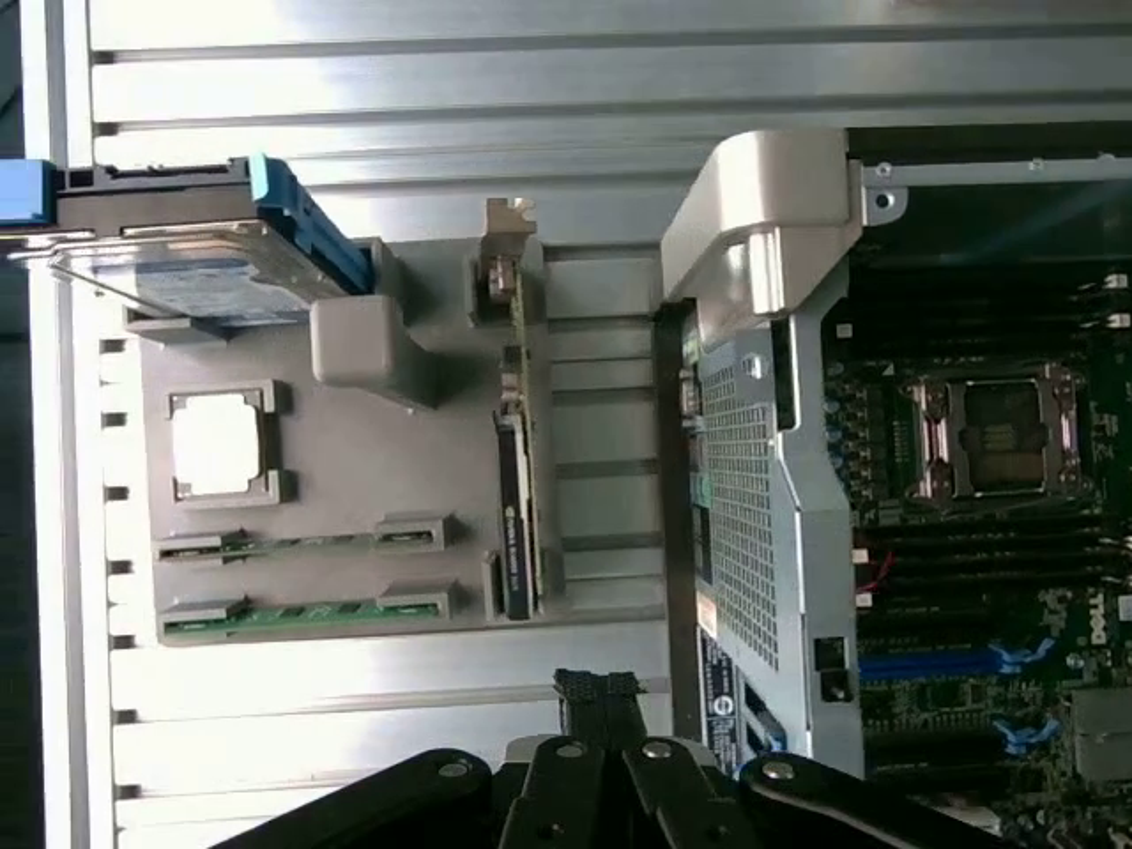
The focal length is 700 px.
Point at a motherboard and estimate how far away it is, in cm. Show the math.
Location: (980, 381)
Edge pixels: (977, 269), (977, 809)
Apparent size = 809 − 269 = 540 px
Physical size ≈ 28.5 cm
Distance from the camera = focal length × physical size / apparent size = 700 × 28.5 / 540 = 36.9 cm
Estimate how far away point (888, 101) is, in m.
0.40
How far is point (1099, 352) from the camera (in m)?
0.37
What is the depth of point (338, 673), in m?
0.37
